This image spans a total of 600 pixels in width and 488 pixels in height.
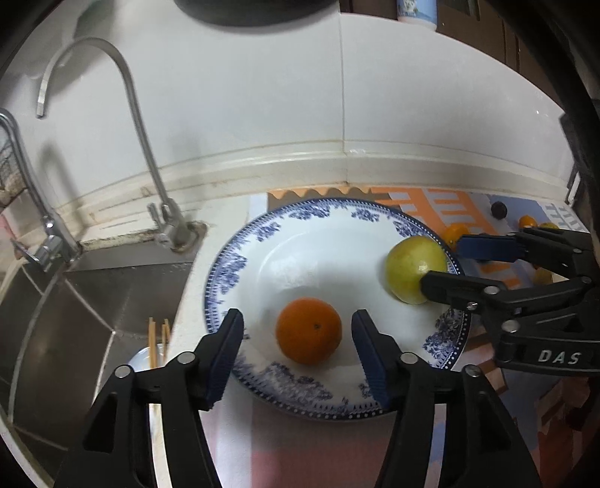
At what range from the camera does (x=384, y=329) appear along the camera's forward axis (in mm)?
149

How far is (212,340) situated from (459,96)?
0.402 m

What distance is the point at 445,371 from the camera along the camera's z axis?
6.4 cm

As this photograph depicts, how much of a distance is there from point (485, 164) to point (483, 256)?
0.911ft

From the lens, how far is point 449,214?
0.806ft

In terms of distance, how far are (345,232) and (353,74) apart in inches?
7.90

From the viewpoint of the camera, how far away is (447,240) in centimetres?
18.8

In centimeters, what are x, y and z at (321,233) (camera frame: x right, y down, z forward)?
(2.4, -2.1, 22.7)

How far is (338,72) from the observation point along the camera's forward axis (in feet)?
0.700

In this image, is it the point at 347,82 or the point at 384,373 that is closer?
the point at 384,373

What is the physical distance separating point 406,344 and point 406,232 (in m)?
0.119

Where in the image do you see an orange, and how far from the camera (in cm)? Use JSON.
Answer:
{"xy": [308, 330], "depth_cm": 12.2}

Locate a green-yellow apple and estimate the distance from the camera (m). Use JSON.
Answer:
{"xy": [414, 268], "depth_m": 0.141}

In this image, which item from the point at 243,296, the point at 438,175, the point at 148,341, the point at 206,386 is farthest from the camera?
the point at 148,341

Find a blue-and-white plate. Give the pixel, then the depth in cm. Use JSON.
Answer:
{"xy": [323, 233], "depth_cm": 22.8}

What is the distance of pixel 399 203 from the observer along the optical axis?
265 mm

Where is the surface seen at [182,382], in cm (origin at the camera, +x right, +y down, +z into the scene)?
(-3.8, 4.2, 6.0)

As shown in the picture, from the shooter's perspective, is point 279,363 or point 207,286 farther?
point 207,286

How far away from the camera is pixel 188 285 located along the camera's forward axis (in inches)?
7.85

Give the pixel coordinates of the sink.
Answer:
(90, 300)

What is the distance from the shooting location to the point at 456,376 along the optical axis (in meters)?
0.060
